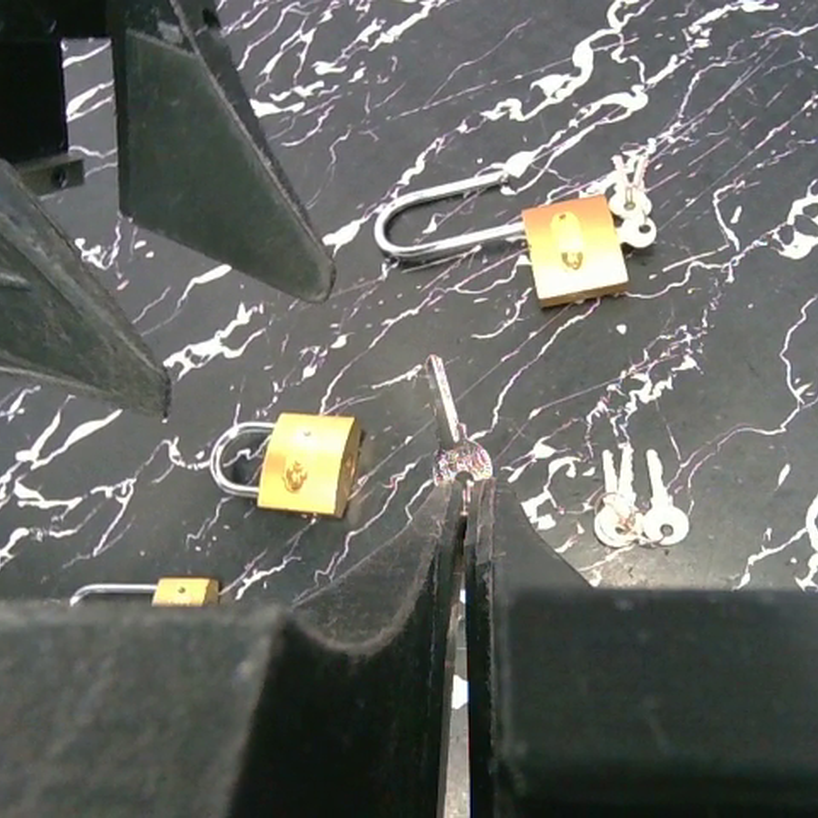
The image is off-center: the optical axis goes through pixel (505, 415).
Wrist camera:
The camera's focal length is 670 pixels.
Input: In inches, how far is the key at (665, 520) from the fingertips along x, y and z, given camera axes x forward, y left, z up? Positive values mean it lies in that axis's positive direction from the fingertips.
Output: (5.7, -3.1, -1.2)
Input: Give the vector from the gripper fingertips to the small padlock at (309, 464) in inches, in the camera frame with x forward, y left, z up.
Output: (6.4, 3.3, -0.2)
